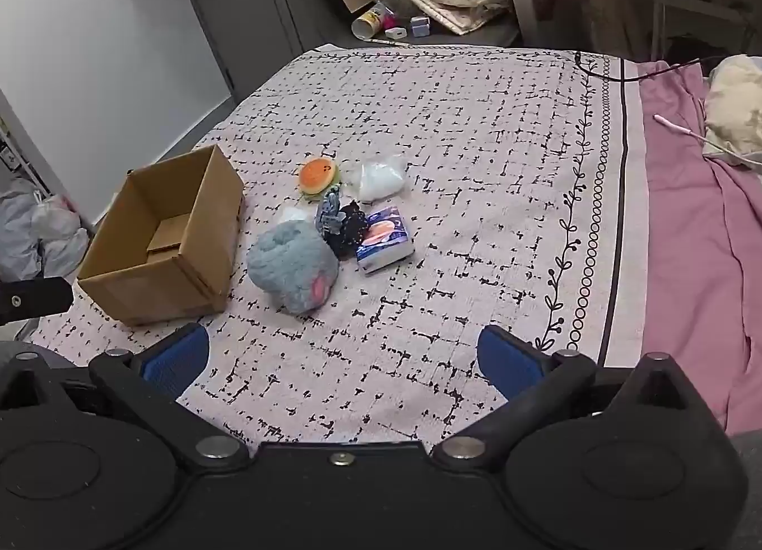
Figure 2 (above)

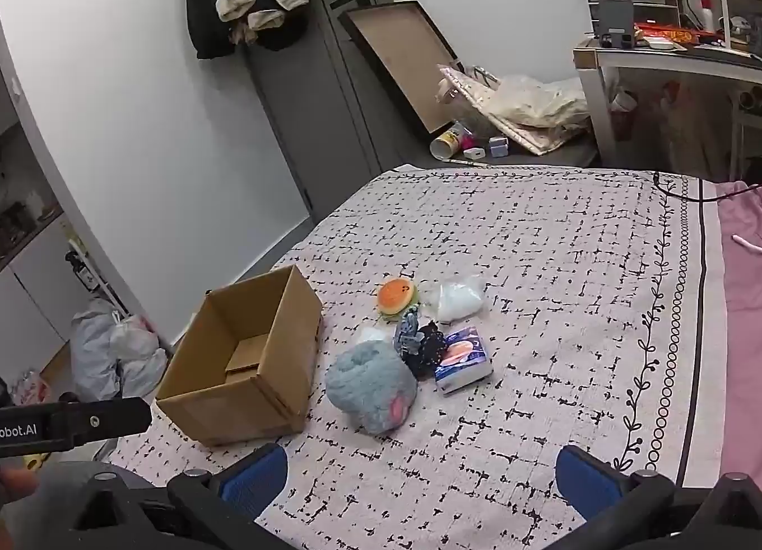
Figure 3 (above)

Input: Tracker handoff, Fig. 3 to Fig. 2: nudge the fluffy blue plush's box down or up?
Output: up
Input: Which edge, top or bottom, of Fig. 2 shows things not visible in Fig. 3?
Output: bottom
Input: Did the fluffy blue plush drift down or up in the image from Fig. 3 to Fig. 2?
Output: up
